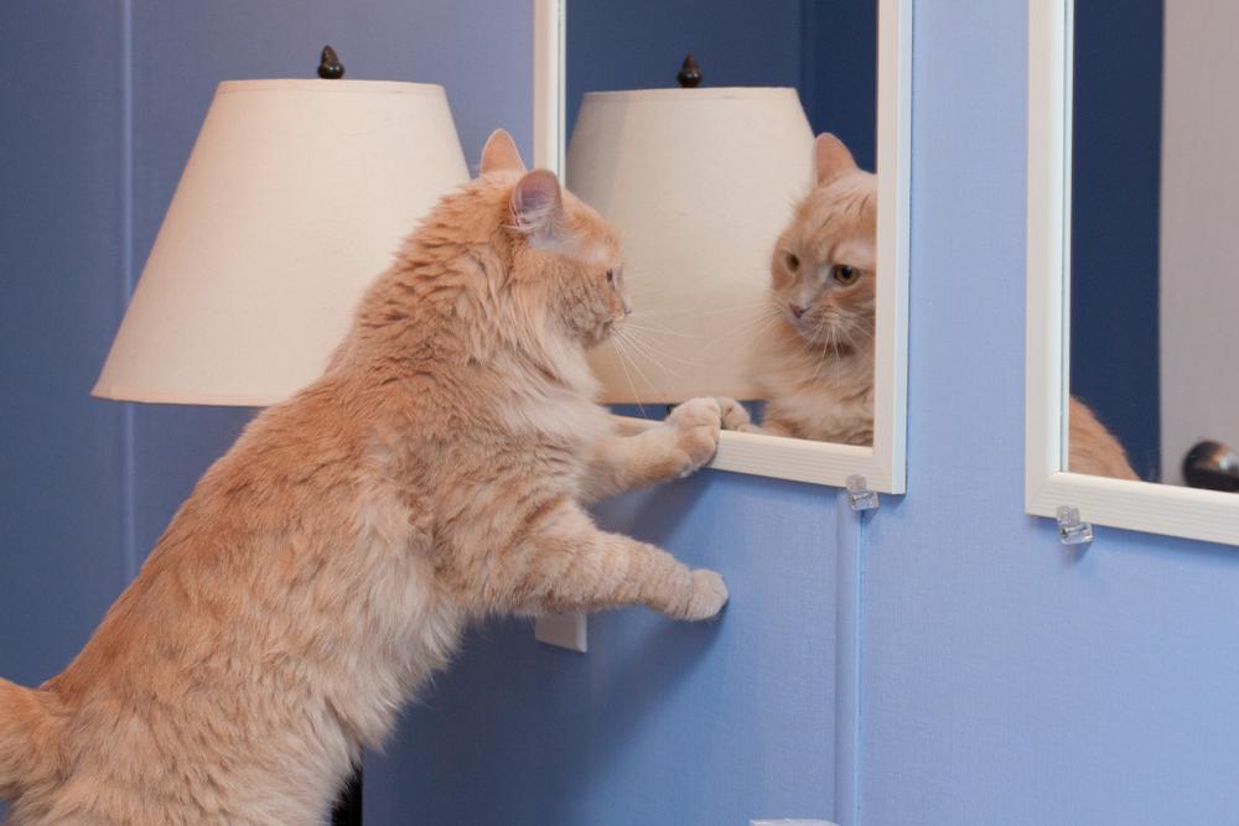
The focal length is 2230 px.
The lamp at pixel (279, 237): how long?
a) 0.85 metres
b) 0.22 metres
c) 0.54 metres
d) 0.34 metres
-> d)
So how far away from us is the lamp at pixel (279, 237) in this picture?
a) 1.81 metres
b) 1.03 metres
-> a)
